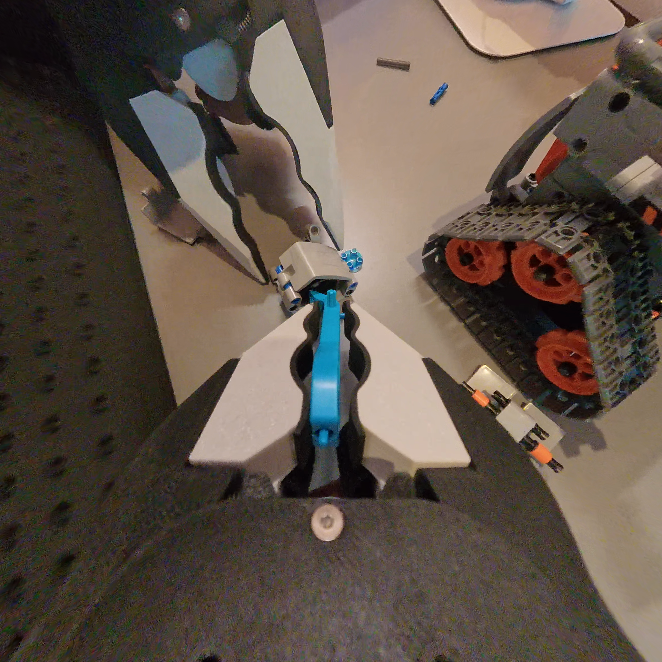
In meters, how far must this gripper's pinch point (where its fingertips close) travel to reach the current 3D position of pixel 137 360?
0.115

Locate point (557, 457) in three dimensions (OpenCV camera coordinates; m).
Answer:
(0.128, 0.071, 0.157)

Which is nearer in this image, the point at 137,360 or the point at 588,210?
the point at 588,210

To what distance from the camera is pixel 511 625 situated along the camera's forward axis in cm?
3.9

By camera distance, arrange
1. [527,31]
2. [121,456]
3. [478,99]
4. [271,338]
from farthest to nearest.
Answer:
[527,31] → [478,99] → [121,456] → [271,338]

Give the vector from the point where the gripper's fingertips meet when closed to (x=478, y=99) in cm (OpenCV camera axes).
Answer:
(13.1, -19.2, 9.5)

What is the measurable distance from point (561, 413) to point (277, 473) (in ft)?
0.533

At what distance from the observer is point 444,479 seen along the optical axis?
0.060m

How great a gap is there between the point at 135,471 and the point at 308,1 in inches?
6.87

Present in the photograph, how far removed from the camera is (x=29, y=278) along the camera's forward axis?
0.548 ft

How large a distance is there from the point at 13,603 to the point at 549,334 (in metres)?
0.282

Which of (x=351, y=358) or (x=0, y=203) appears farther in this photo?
(x=0, y=203)

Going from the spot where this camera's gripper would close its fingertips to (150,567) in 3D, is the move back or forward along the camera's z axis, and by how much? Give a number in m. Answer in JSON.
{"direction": "back", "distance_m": 0.108}

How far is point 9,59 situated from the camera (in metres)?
0.228

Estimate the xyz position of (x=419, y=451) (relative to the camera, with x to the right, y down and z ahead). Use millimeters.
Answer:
(21, 28, 65)

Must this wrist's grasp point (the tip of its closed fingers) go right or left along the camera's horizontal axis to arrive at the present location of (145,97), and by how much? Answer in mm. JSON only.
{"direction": "left", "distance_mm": 82}

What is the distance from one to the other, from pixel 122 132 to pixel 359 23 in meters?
0.296

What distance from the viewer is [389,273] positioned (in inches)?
7.63

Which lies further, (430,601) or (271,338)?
(271,338)

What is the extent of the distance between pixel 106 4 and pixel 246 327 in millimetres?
145

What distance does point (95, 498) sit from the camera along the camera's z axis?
13.2cm

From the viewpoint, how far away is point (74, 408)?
0.145m

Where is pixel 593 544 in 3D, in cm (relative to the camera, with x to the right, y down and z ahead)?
(13.6, 11.1, 14.4)

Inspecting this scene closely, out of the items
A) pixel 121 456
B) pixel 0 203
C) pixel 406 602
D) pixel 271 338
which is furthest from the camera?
pixel 0 203

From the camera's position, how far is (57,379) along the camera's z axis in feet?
0.489

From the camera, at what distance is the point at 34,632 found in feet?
0.374

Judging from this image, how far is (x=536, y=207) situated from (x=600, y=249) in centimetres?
4.0
